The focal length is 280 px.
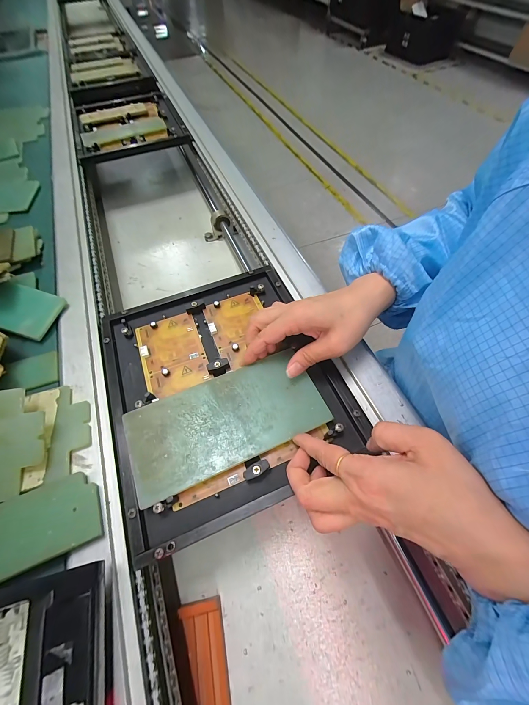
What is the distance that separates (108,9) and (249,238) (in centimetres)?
189.4

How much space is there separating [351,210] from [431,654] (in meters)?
1.704

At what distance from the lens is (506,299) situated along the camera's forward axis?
0.569ft

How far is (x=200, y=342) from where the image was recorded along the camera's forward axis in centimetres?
33.4

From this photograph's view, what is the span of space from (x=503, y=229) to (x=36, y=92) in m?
1.092

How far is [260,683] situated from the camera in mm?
263

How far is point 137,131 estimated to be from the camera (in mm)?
597

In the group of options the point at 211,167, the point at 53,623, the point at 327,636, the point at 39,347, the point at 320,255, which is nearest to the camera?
the point at 53,623

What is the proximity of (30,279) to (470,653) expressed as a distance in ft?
1.878

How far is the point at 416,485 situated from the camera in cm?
17.6

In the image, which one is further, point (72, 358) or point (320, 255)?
point (320, 255)

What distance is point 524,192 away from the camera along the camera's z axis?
0.162 m

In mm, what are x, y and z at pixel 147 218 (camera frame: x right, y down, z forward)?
(-267, -305, 634)

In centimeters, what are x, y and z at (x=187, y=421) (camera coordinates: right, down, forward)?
(-7.5, 6.7, 27.2)

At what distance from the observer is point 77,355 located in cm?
31.9

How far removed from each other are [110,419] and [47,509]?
0.085 m

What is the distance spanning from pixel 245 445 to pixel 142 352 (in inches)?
6.40

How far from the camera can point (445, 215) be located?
0.292 meters

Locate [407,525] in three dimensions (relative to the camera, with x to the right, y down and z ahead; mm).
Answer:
(93, 113, 181)

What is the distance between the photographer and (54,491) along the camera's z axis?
236 mm

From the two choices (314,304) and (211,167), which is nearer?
(314,304)

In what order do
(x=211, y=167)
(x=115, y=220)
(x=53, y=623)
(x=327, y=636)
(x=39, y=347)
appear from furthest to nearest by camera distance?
(x=115, y=220) > (x=211, y=167) > (x=39, y=347) > (x=327, y=636) > (x=53, y=623)

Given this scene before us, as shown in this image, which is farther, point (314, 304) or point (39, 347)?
point (39, 347)
